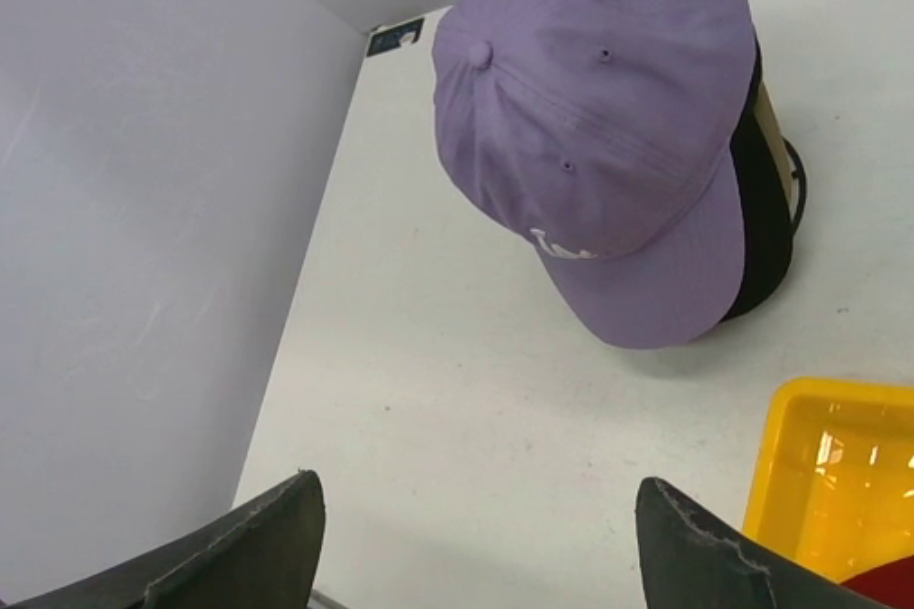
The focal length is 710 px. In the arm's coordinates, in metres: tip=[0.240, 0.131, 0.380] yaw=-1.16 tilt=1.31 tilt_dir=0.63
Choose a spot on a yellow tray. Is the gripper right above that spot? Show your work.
Yellow tray: at (875, 474)
Spot straight below the gripper: (891, 605)
Offset right in the image ≈ 0.003 m
Offset up in the image ≈ 0.078 m
Image right, in the arm's axes = (cos(yaw), sin(yaw)) = (cos(-1.16), sin(-1.16)) = (0.399, -0.917)
Image up, in the arm's axes = (-sin(yaw), cos(yaw)) = (0.917, 0.399)
Move = offset right × image right + offset up × image up = 0.003 × (0.399, -0.917) + 0.078 × (0.917, 0.399) = (0.073, 0.028) m
New position = tip + move = (0.240, 0.131) + (0.073, 0.028) = (0.313, 0.159) m
Length of the move = √(0.073² + 0.028²) = 0.078 m
Lined up (within 0.02 m)? 0.078 ≥ 0.02, so no
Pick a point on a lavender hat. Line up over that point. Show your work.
Lavender hat: at (593, 85)
Spot straight below the gripper: (891, 605)
Offset right in the image ≈ -0.047 m
Offset up in the image ≈ 0.242 m
Image right, in the arm's axes = (cos(yaw), sin(yaw)) = (cos(-1.16), sin(-1.16)) = (0.399, -0.917)
Image up, in the arm's axes = (-sin(yaw), cos(yaw)) = (0.917, 0.399)
Move = offset right × image right + offset up × image up = -0.047 × (0.399, -0.917) + 0.242 × (0.917, 0.399) = (0.203, 0.140) m
New position = tip + move = (0.240, 0.131) + (0.203, 0.140) = (0.443, 0.271) m
Length of the move = √(0.203² + 0.140²) = 0.247 m
Lined up to begin with (within 0.02 m)? 0.247 ≥ 0.02, so no
